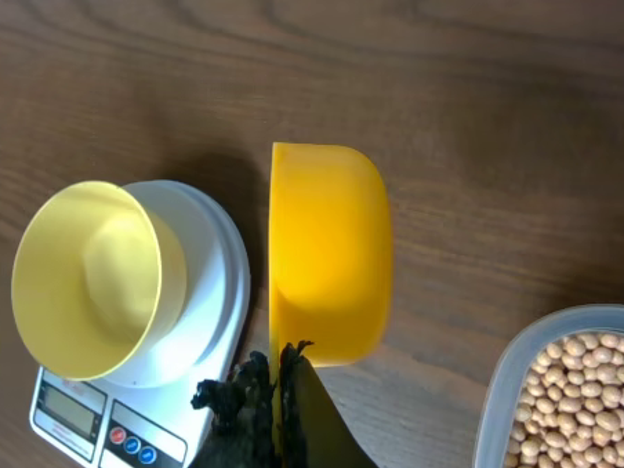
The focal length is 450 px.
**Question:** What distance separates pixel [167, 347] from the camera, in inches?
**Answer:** 11.0 inches

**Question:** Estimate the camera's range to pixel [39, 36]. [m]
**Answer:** 0.419 metres

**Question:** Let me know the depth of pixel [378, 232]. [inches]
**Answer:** 4.4 inches

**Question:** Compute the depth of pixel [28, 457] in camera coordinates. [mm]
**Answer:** 346 millimetres

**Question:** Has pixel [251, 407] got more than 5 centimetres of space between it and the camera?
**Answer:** Yep

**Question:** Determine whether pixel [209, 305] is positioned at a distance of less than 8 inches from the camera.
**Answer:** Nope

